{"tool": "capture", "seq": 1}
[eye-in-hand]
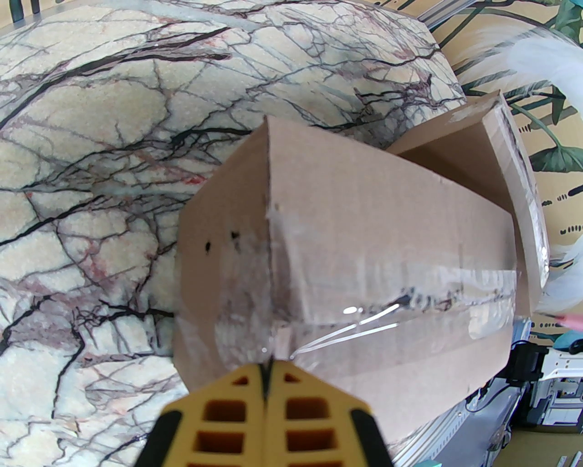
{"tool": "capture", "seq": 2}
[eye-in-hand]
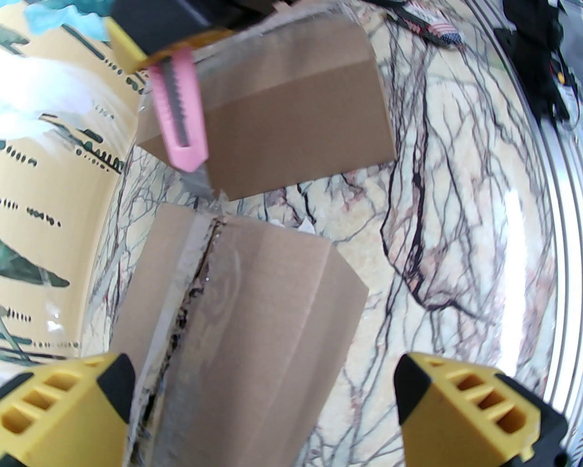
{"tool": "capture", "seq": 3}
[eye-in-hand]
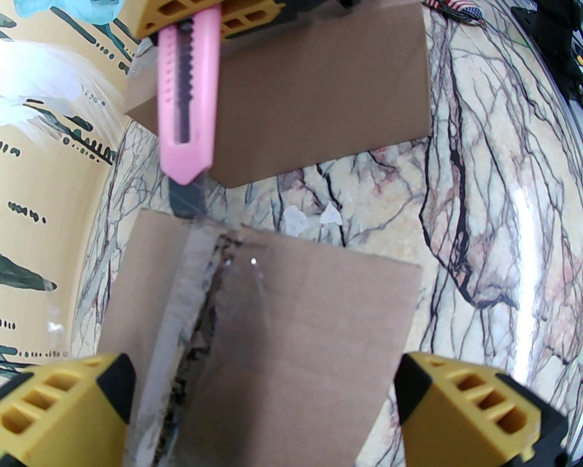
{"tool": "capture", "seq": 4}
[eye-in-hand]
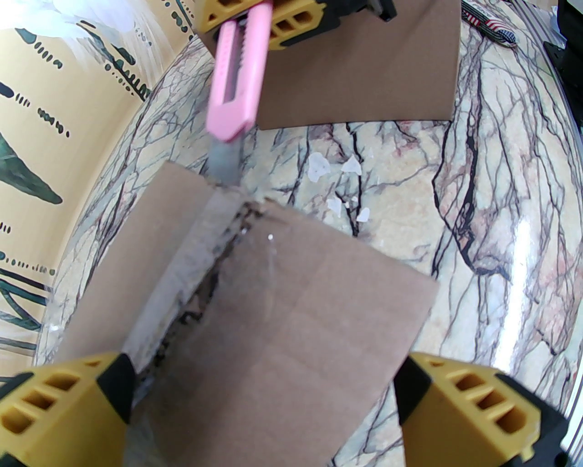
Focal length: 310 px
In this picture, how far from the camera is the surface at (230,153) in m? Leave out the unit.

0.122

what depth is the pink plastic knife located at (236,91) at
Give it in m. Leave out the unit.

0.120

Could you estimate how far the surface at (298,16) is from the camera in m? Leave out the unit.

0.135

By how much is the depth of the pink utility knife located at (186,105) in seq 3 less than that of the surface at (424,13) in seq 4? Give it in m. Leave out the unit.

0.046

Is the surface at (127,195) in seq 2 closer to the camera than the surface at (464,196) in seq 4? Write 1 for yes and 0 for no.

0

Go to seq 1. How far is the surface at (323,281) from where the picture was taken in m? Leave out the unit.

0.092

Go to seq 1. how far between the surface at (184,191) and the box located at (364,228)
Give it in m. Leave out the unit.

0.178

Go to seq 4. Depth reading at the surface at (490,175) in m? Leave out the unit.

0.231

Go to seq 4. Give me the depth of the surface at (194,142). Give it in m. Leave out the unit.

0.398

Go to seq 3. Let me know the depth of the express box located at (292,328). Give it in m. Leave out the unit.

0.088

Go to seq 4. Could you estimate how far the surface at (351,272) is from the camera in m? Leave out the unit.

0.085

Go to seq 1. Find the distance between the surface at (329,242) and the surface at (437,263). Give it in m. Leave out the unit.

0.063

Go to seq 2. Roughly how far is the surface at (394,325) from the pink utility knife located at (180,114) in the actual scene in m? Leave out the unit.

0.256

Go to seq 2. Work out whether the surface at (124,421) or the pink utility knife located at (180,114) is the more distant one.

pink utility knife located at (180,114)

